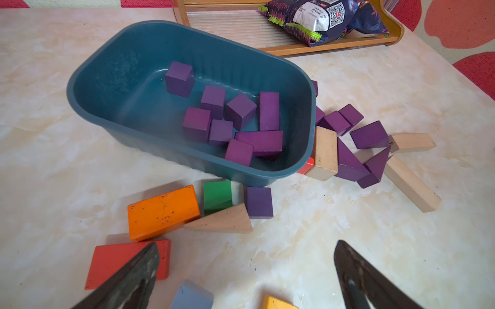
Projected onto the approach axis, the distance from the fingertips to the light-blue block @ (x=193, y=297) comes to 8 millimetres.
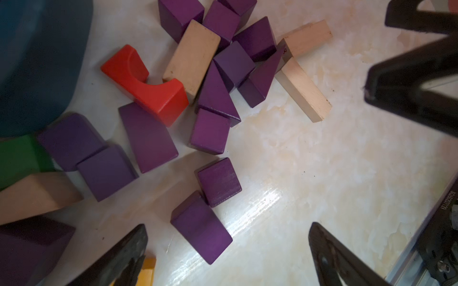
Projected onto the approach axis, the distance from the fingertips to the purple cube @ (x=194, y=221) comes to 23 millimetres.
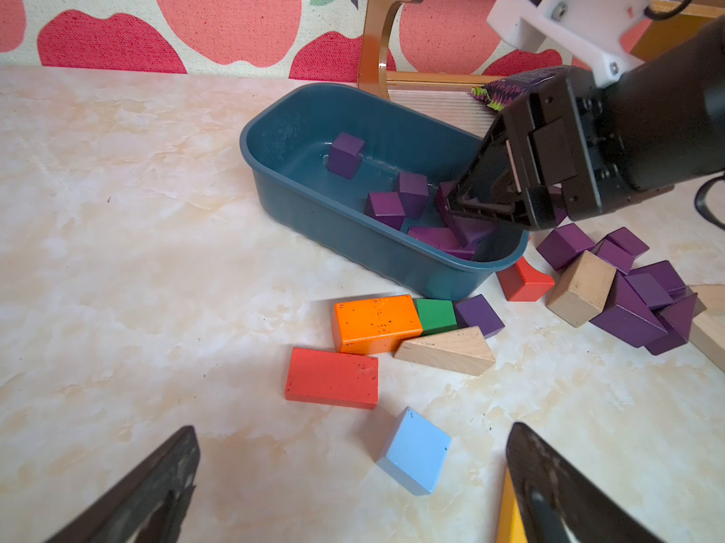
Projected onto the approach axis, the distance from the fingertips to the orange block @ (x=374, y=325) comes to 107 millimetres.
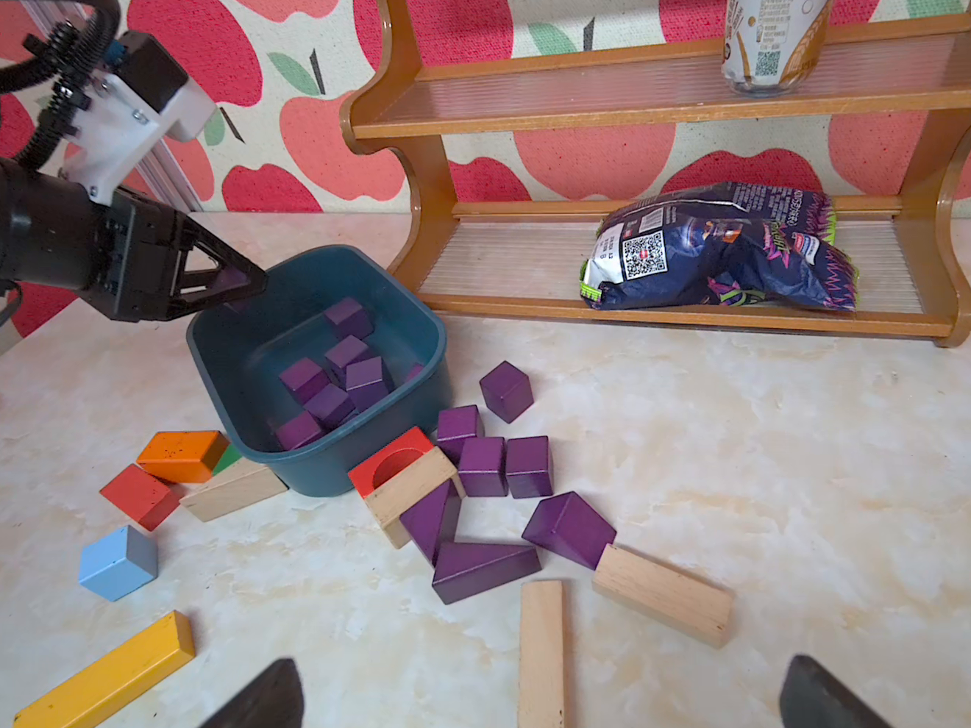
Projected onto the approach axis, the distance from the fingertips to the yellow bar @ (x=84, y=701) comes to 120 millimetres.
